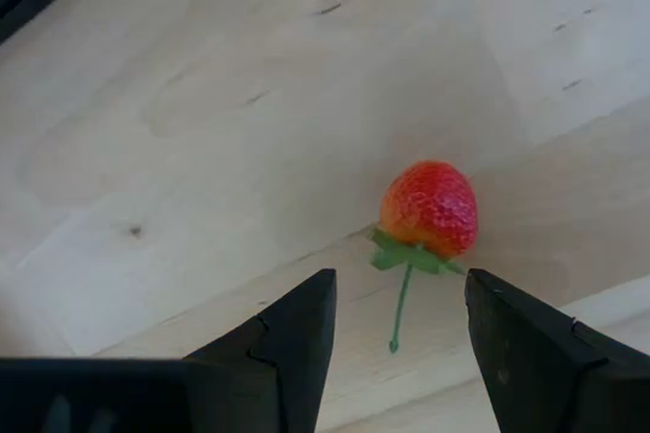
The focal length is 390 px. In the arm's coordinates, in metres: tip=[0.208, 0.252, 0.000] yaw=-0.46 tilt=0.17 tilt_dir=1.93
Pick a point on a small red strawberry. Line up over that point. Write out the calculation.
Small red strawberry: pixel (427, 232)
Where the gripper would land: (401, 273)
Gap right in the picture ≈ 0.008 m
Gap up in the picture ≈ 0.016 m
Picture right, in the arm's axes = (cos(yaw), sin(yaw)) = (cos(-0.46), sin(-0.46)) = (0.896, -0.444)
Picture up, in the arm's axes = (-sin(yaw), cos(yaw)) = (0.444, 0.896)
Move = gap right × picture right + gap up × picture up = 0.008 × (0.896, -0.444) + 0.016 × (0.444, 0.896) = (0.014, 0.011) m
Target = tip + move = (0.208, 0.252) + (0.014, 0.011) = (0.222, 0.263) m
Length of the move = √(0.014² + 0.011²) = 0.018 m
Lined up already (within 0.02 m)? 0.018 < 0.02, so yes
